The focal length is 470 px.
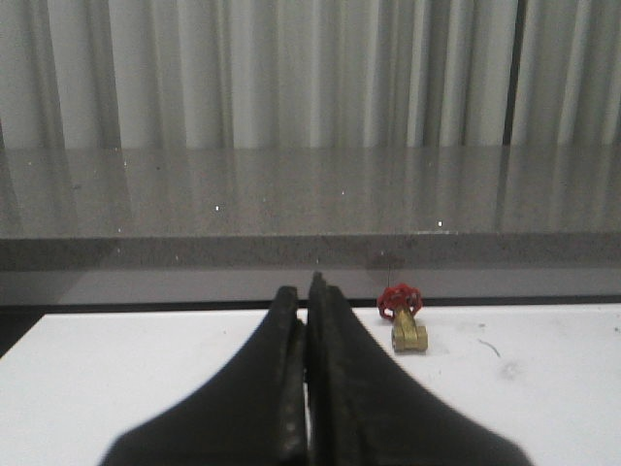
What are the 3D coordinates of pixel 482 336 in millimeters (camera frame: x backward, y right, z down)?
(-522, 187, 136)

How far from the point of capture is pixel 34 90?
3.703 ft

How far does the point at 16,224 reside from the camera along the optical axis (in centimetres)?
61.0

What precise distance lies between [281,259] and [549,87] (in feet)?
3.005

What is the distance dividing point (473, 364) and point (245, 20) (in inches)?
35.68

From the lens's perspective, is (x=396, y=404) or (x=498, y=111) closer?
(x=396, y=404)

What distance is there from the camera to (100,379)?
0.455 metres

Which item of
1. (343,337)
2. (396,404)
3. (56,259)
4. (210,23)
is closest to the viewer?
(396,404)

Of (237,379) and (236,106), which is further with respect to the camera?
(236,106)

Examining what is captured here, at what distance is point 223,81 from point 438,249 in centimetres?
79.8

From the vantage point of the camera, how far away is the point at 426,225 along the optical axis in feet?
1.943

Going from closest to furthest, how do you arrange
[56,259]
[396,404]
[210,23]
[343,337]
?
1. [396,404]
2. [343,337]
3. [56,259]
4. [210,23]

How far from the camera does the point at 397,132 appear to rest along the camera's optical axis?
1185 millimetres

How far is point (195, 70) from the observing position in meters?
1.129

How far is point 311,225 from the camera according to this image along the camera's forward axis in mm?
599

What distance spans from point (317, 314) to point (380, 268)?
48.0cm

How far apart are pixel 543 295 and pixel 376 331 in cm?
22.8

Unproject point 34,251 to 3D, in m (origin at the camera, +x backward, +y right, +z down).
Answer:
(-0.564, -0.325, 0.048)

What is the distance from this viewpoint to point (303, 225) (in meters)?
0.600

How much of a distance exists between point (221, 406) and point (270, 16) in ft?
3.802

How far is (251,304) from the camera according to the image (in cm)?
59.6

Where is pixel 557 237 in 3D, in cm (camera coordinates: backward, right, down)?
(-56.2, 28.9, 3.0)
